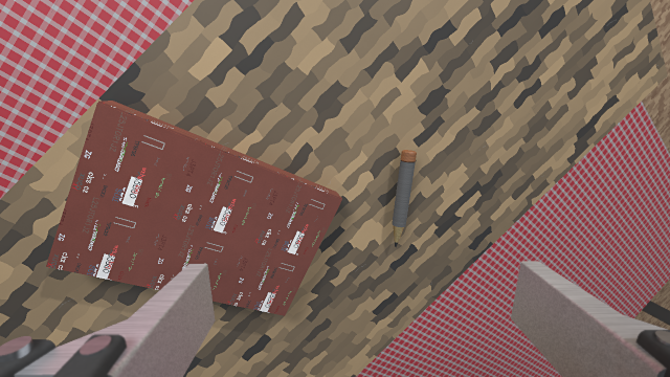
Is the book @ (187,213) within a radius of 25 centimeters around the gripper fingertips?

Yes

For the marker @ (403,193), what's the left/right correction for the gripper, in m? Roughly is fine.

0.05 meters right

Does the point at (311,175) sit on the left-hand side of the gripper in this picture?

Yes

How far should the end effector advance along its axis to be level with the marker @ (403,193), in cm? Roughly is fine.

16 centimeters

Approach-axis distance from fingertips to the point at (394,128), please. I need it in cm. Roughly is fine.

17 centimeters

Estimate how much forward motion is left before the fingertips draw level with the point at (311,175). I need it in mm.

154 millimeters

